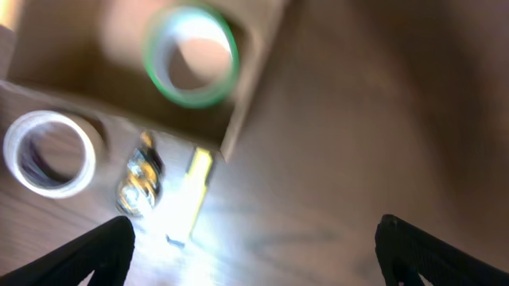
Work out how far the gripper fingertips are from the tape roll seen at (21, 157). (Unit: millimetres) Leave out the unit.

314

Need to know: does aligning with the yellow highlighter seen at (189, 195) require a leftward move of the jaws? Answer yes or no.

yes

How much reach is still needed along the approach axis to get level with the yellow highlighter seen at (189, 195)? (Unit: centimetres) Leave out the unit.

18.4

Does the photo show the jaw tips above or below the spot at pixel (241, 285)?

above

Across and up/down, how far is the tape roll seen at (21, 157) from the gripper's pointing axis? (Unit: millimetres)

left: 254, down: 61

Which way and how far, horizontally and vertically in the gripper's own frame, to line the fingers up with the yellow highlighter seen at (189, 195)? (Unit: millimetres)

left: 77, down: 118

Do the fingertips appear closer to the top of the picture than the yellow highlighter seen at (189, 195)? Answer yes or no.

no

